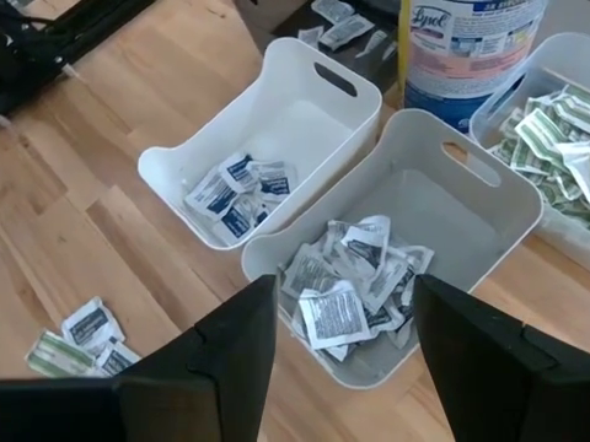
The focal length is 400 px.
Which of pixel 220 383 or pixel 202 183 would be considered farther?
pixel 202 183

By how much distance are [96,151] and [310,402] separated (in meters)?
0.375

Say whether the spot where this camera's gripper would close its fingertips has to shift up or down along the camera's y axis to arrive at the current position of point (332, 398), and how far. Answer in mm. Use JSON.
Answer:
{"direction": "down", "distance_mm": 125}

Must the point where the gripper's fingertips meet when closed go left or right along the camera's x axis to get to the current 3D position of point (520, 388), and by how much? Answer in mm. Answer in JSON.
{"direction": "right", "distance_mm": 19}

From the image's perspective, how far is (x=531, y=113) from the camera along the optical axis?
1.090ft

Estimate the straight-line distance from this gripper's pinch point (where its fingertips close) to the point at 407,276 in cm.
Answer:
23.2

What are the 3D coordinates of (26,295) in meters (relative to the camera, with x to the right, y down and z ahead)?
(-0.276, 0.076, 0.418)

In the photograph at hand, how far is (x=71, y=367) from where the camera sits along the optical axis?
37.0 cm

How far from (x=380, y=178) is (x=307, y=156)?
0.082m

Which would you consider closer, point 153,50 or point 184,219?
point 184,219

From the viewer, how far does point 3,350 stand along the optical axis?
0.397m

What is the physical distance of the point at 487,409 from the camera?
6.9 centimetres

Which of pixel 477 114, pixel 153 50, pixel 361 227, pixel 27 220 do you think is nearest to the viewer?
pixel 477 114

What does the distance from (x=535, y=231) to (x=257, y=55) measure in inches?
14.56

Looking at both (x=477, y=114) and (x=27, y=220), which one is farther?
(x=27, y=220)

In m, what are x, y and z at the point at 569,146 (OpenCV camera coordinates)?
(0.223, -0.060, 0.311)

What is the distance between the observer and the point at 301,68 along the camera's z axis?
0.400 meters

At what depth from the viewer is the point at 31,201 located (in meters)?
0.470

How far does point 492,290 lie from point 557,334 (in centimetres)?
5.7

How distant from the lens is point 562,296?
313mm

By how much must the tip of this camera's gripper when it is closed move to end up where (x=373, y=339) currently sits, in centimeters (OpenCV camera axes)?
(4.8, 7.8, 21.3)

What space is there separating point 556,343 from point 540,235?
312 mm

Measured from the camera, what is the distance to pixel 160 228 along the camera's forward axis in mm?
419

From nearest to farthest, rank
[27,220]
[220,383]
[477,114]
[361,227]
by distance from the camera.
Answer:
[220,383] < [477,114] < [361,227] < [27,220]

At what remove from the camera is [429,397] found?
0.305m

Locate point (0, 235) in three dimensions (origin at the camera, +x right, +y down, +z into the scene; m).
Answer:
(-0.330, 0.016, 0.458)

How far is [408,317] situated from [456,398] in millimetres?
247
